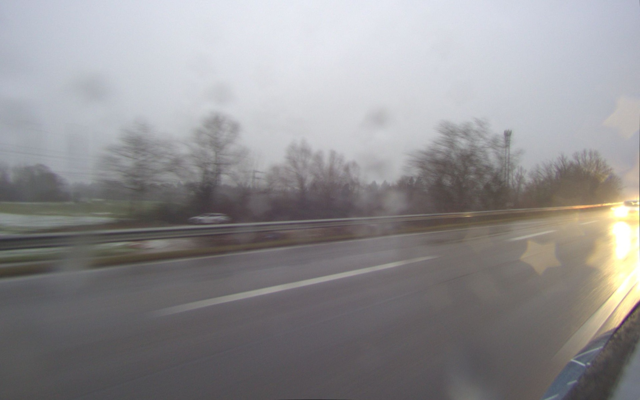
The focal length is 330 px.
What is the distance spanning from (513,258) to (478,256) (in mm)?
795

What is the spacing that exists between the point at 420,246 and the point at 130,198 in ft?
130

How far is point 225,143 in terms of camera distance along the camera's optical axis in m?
51.8

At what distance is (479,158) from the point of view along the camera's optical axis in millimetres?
30006

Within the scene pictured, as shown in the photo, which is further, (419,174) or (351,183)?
(351,183)

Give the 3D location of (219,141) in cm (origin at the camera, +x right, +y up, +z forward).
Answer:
(-1539, 834, 5288)

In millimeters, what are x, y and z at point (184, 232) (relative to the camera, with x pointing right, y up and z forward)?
(-3666, -976, 9268)

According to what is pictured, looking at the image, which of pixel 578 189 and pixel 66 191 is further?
pixel 578 189

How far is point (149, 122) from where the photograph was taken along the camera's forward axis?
4190 centimetres

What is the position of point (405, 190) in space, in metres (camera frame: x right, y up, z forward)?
(8.93, 0.58, 32.77)

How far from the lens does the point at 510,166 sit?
32.0m

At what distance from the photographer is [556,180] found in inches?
1877

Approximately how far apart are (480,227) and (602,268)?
10.5m

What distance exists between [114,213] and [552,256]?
44073 millimetres

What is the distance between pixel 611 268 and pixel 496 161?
1042 inches

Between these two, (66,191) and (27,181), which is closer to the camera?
(27,181)

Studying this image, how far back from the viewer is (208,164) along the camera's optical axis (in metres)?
50.3

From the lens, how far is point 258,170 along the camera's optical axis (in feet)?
179

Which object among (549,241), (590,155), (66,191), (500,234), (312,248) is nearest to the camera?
(312,248)

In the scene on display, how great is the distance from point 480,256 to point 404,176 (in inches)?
909

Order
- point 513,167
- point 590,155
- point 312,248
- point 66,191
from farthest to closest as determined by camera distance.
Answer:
point 590,155, point 66,191, point 513,167, point 312,248

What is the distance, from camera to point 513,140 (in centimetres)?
3109

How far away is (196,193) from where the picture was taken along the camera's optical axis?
51.0 metres
